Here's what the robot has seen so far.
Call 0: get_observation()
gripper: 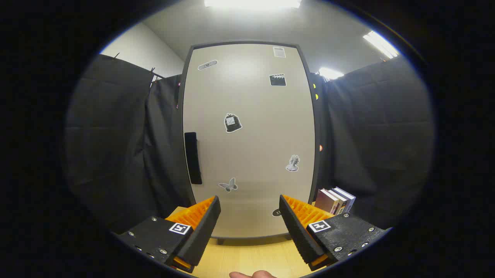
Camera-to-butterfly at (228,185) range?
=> 31.0 centimeters, roughly.
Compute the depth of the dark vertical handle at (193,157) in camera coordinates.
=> 27.8 centimeters from the camera.
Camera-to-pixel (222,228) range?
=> Looks like 32.3 centimeters.
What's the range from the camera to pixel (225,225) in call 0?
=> I'd say 32.2 centimeters.
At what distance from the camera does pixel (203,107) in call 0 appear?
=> The depth is 28.9 centimeters.
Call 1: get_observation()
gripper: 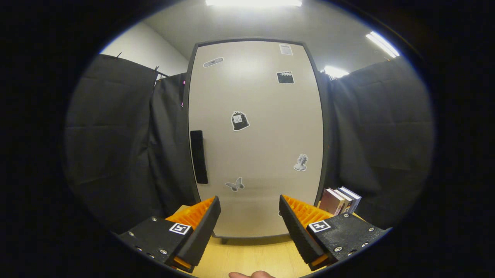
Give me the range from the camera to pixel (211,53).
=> Maybe 26.3 centimeters.
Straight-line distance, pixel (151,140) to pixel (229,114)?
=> Best guess: 113.2 centimeters.
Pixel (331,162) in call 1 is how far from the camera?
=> Somewhere near 91.1 centimeters.
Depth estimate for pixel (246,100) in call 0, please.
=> 29.4 centimeters, roughly.
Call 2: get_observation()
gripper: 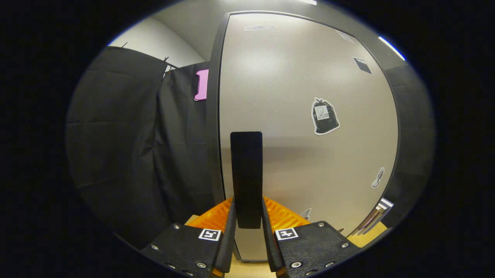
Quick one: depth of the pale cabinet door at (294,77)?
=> 13.4 centimeters, roughly.
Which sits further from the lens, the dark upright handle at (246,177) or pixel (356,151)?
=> Pixel (356,151) is the more distant one.
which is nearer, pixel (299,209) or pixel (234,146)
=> Pixel (234,146).
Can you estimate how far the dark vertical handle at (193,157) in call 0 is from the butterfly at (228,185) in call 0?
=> Estimated: 12.1 centimeters.
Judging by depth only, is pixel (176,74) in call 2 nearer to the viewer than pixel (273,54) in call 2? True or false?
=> False.
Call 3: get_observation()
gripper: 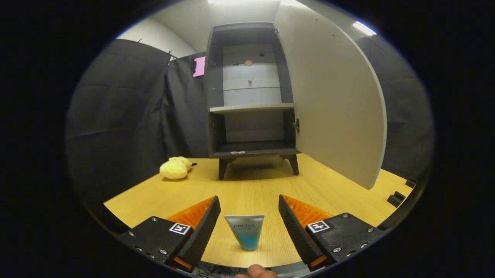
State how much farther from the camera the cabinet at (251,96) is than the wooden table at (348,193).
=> Around 40.1 centimeters, I think.
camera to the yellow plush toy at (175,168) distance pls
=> Maybe 48.5 centimeters.
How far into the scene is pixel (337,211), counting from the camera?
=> Maybe 21.0 centimeters.
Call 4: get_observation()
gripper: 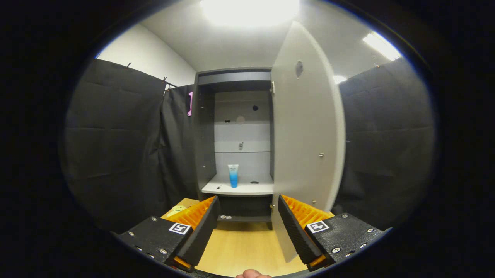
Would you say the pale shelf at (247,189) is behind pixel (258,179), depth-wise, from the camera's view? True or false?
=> False.
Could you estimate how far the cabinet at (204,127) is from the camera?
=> 60.5 centimeters or so.
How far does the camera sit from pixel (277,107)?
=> Estimated at 44.0 centimeters.
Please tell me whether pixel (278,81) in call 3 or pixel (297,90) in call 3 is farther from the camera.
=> Pixel (278,81) in call 3 sits farther back.
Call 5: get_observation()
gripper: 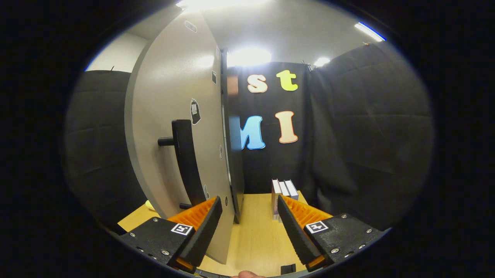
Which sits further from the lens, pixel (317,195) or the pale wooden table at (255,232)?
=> Pixel (317,195).
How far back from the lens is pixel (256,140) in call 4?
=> Its depth is about 75.5 centimeters.
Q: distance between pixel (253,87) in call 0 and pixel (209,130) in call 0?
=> Just about 16.8 centimeters.
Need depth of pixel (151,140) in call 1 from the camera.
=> Close to 95.4 centimeters.
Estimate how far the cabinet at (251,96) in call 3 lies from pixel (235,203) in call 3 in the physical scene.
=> ~62.1 centimeters
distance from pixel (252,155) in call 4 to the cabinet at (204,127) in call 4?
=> Approximately 33.4 centimeters.
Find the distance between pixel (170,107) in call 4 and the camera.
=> 103.1 centimeters.
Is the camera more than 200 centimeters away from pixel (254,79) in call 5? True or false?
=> False.
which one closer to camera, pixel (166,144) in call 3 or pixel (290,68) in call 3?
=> Pixel (290,68) in call 3.
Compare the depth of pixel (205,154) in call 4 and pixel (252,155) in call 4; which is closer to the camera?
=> Pixel (205,154) in call 4 is closest.
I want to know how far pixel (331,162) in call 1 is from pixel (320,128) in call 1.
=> ~82.3 centimeters
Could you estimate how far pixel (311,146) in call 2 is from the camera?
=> It's about 14.4 centimeters away.
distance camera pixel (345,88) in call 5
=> It's about 67.6 centimeters away.
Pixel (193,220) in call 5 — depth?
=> I'd say 8.8 centimeters.
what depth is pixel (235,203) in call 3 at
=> Estimated at 32.0 centimeters.
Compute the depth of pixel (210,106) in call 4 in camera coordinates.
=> Depth: 68.6 centimeters.
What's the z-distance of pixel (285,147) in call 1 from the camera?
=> Around 30.0 centimeters.
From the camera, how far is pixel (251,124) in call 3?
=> 70.5 centimeters from the camera.
